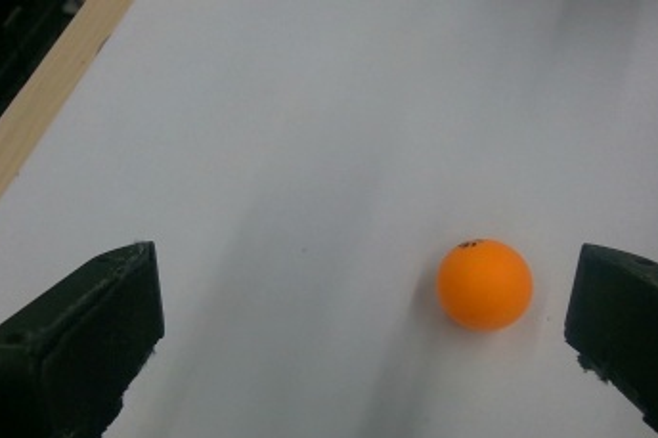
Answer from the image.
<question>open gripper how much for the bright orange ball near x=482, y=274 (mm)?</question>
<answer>38</answer>
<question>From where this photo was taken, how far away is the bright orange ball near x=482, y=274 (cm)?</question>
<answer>17.2</answer>
